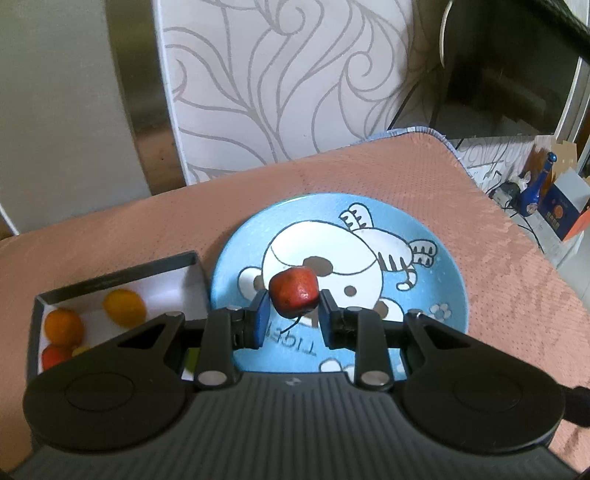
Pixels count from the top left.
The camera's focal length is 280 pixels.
### Tell me the distance between point (318,210) and point (103,255). Give it in millimeters. Reply in plain English.
My estimate is 230 millimeters.

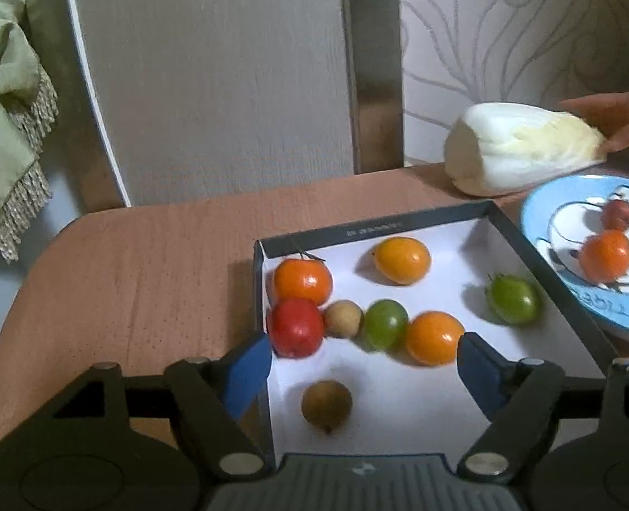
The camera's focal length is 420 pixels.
### Tell me the distance between point (275,281) and point (439,77). Give it in millimeters. Reply in plain English.
My estimate is 358 millimeters.

